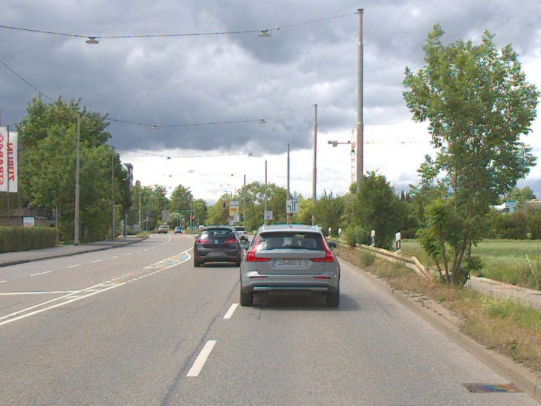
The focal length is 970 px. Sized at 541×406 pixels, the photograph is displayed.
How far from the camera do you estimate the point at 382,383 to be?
9.58 metres

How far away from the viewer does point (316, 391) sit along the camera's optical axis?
9049 millimetres

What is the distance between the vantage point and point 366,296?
815 inches

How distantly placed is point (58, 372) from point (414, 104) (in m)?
11.6

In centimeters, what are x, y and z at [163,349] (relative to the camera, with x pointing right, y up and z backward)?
(-132, -173, -1203)

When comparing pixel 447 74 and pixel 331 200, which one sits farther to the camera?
pixel 331 200

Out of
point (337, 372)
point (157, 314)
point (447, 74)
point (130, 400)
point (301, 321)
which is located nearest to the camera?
point (130, 400)

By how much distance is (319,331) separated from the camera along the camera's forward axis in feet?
46.3

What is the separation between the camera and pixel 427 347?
40.8 ft

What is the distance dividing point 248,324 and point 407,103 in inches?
266

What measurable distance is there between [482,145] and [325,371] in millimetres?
11735

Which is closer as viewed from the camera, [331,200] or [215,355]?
[215,355]

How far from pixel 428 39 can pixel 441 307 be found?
5.43 m

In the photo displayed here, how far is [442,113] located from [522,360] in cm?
889

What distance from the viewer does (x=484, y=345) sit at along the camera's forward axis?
11659 millimetres

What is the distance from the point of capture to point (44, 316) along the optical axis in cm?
1632

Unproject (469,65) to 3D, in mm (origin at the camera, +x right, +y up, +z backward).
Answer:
(3773, 2488, -18321)

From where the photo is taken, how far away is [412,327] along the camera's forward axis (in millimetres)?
14856

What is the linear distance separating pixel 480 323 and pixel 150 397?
5.76 meters

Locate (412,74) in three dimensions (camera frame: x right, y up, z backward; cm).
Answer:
(296, 255, -2021)

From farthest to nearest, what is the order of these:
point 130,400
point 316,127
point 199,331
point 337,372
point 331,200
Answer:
point 316,127 > point 331,200 > point 199,331 > point 337,372 > point 130,400

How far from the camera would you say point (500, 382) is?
31.4 ft

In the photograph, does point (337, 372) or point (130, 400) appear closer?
point (130, 400)
